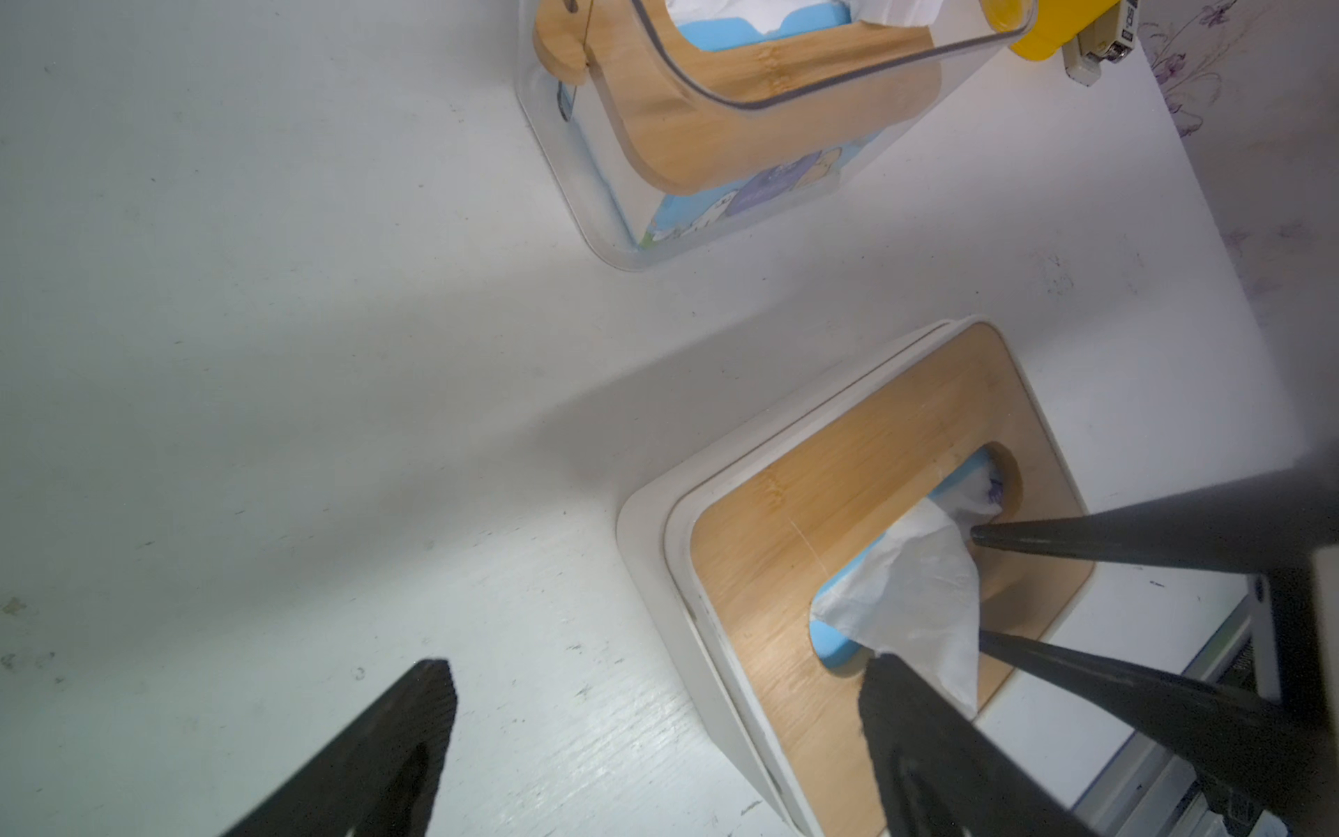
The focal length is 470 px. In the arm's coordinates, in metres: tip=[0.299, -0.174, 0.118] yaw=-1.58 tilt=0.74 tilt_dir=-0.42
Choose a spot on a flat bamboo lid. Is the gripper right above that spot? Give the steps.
Flat bamboo lid: at (833, 471)
Spot straight below the gripper: (573, 593)
Error right in the picture: about 0.077 m
Error up in the picture: about 0.044 m
Picture right, in the arm's axes = (cos(yaw), sin(yaw)) = (cos(-1.58), sin(-1.58)) = (-0.009, -1.000)
Picture up, in the arm's axes = (-sin(yaw), cos(yaw)) = (1.000, -0.009)
Move = error right * picture right + error up * picture up = 0.077 * (-0.009, -1.000) + 0.044 * (1.000, -0.009) = (0.043, -0.077) m
Target = tip + move = (0.299, -0.174) + (0.043, -0.077) = (0.342, -0.251) m
Length of the move = sqrt(0.043^2 + (-0.077)^2) = 0.088 m
Lined up (within 0.02 m)? 0.088 >= 0.02, so no
